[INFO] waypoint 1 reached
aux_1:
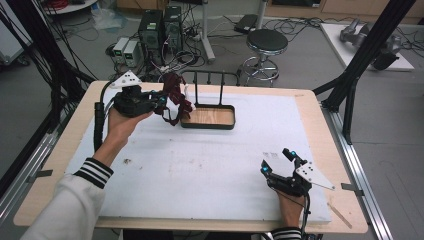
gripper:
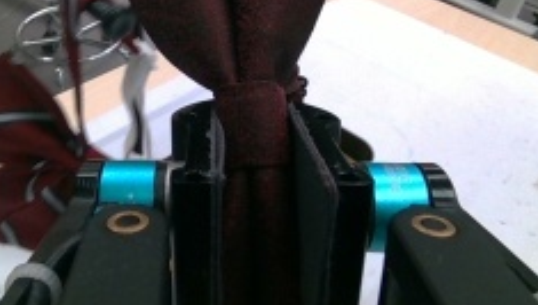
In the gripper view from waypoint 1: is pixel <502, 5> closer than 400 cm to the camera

yep

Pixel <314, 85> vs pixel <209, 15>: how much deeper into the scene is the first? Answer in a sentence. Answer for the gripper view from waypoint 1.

Pixel <314, 85> is 39.2 cm farther back.

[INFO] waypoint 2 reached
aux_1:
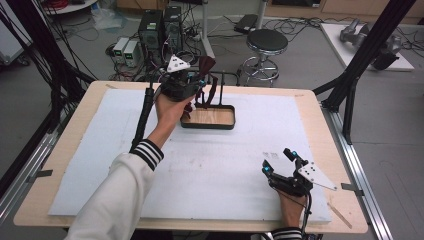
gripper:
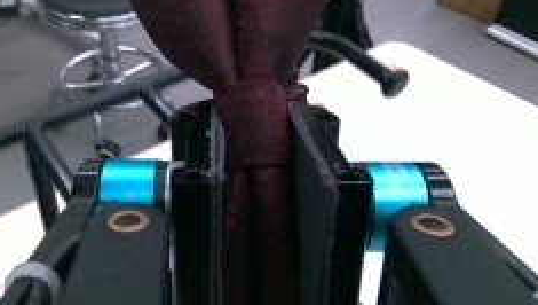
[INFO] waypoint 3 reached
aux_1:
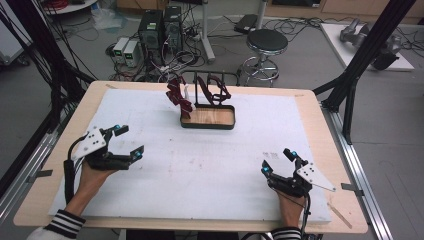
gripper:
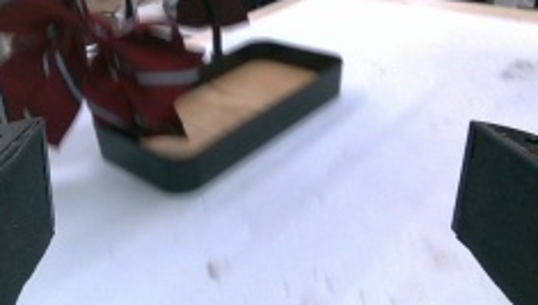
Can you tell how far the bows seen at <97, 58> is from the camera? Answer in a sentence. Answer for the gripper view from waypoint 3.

It's 29.3 cm away.

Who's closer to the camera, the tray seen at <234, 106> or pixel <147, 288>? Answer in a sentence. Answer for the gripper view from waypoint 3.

The nearer one is pixel <147, 288>.

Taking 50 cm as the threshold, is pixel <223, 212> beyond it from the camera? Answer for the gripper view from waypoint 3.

nope

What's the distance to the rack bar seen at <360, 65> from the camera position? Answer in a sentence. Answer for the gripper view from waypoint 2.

It's 21.4 cm away.

